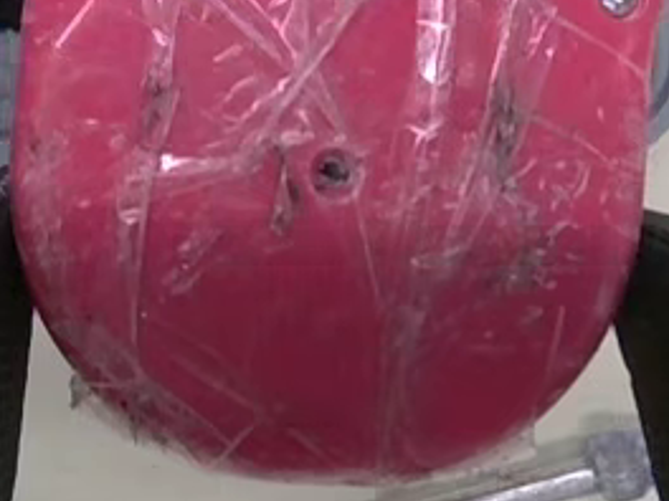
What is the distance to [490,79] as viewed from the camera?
8.8 cm

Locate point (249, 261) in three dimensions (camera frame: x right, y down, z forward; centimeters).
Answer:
(-0.8, 0.1, 8.5)

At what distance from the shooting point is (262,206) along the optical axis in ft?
0.279

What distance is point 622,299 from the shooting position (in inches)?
3.97

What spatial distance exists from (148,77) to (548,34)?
36 mm

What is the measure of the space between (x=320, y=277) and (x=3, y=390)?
0.029 metres

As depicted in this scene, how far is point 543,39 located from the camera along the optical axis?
8.9cm

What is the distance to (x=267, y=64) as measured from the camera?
3.33 inches

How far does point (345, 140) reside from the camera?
0.282 ft

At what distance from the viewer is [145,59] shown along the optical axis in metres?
0.083

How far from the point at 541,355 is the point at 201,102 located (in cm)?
3.8

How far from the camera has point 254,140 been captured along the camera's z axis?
0.278 ft

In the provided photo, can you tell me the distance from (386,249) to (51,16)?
35 millimetres

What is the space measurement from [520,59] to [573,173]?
0.011m

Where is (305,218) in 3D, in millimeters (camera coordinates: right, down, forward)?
(-3, -3, 86)

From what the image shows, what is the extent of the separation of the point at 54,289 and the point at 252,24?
0.094 ft

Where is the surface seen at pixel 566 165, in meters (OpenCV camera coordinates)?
(0.020, -0.008, 0.090)

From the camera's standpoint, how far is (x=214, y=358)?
86 mm
